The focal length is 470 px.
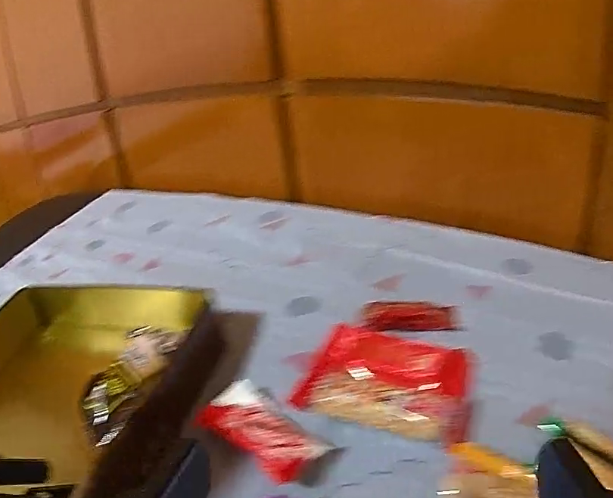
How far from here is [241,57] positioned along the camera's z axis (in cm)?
56.8

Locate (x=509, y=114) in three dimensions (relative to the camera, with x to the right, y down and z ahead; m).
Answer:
(0.201, -0.143, 0.431)

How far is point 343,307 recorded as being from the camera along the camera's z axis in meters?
0.405

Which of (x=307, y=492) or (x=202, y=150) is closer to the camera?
(x=307, y=492)

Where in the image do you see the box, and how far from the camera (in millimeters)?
(111,306), 424 millimeters

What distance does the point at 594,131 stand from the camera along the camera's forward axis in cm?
38.7

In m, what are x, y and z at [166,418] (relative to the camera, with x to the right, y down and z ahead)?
(-0.099, 0.113, 0.297)

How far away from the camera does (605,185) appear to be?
1.328 feet

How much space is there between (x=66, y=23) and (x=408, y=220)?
707 millimetres

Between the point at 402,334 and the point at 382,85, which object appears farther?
the point at 382,85

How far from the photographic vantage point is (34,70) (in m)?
0.824

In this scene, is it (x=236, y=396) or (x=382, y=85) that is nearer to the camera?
(x=236, y=396)

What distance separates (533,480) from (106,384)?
12.07 inches

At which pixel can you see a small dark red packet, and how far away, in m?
(411, 315), 0.365 m

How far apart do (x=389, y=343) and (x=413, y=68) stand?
0.295m

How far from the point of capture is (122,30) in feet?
2.127

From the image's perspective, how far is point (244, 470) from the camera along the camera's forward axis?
0.912ft

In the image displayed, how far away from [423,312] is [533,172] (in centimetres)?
21.1

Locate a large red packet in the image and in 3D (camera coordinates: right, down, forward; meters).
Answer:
[384,381], at (0.052, 0.090, 0.307)

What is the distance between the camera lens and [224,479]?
0.273 m
